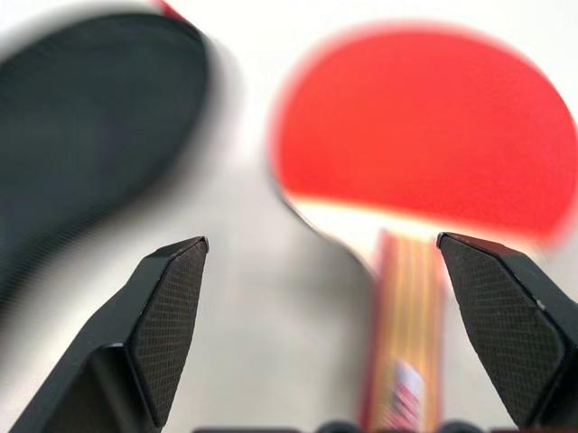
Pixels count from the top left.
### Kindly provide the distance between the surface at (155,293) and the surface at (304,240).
approximately 4.3 inches

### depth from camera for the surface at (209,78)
approximately 8.6 inches

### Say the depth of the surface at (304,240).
approximately 6.8 inches

